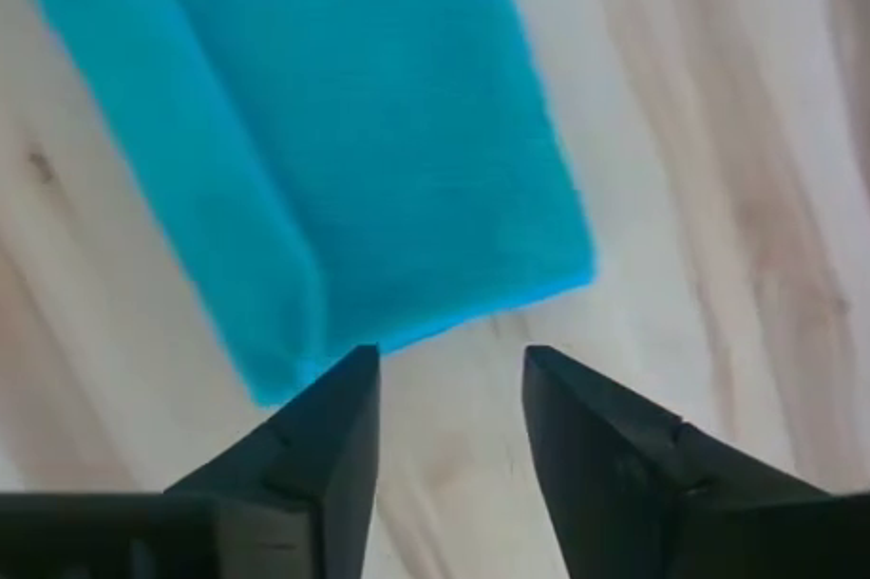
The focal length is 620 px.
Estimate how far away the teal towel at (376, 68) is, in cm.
19.1
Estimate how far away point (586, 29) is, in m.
0.192
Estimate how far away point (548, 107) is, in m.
0.196
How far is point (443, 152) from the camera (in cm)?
19.4
